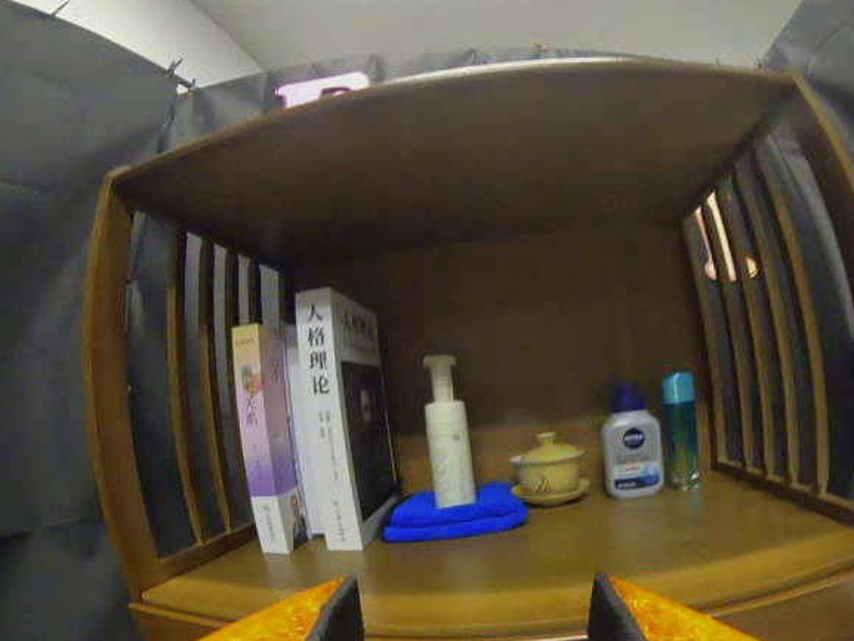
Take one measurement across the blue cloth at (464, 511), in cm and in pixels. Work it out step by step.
Physical size ≈ 12.8 cm
Edge pixels: (386, 522), (522, 503)
Size in pixels = √((522 − 386)² + (522 − 503)²) = 137 px
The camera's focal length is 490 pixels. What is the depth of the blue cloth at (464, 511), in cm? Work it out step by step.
Depth = focal length × physical size / size in pixels = 490 × 12.8 / 137 = 45.8 cm
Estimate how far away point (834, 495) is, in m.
0.32
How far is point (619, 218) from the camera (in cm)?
54.5
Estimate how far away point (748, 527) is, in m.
0.34
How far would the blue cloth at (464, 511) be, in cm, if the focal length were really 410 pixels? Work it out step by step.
Depth = focal length × physical size / size in pixels = 410 × 12.8 / 137 = 38.3 cm
